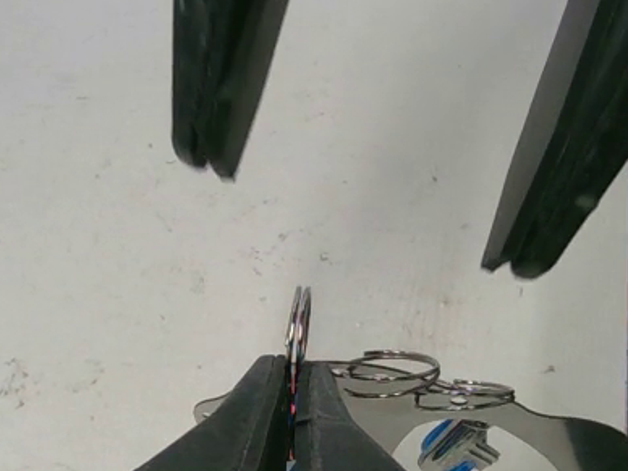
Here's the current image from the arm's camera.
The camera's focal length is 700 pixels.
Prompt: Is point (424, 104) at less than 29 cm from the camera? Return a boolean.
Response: False

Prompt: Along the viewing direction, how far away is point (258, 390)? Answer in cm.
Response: Approx. 11.8 cm.

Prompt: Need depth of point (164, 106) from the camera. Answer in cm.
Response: Approx. 56.8 cm.

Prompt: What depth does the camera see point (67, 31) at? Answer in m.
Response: Approx. 0.670 m.

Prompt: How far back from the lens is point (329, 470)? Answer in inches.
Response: Approx. 3.3 in.

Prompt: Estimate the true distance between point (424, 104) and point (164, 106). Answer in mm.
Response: Approx. 208 mm.

